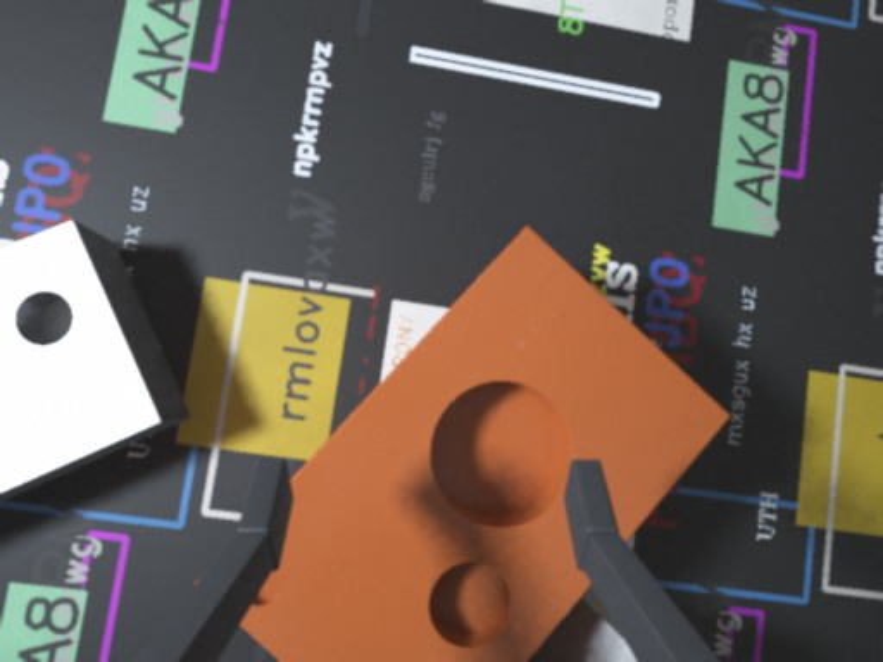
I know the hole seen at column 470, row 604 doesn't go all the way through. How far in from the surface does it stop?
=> 11 millimeters
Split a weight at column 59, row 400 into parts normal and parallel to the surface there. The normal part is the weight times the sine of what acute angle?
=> 90 deg
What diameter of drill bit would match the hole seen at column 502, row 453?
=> 42 millimeters
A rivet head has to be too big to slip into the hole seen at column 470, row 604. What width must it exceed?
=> 23 millimeters
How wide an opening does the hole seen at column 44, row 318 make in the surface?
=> 18 millimeters
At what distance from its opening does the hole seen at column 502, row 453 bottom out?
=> 17 millimeters
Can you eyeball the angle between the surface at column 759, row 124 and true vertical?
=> 90 deg
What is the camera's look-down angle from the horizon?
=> 82 deg
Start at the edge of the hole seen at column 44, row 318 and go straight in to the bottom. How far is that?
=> 17 millimeters
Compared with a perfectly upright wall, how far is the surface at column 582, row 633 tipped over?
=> 0 deg
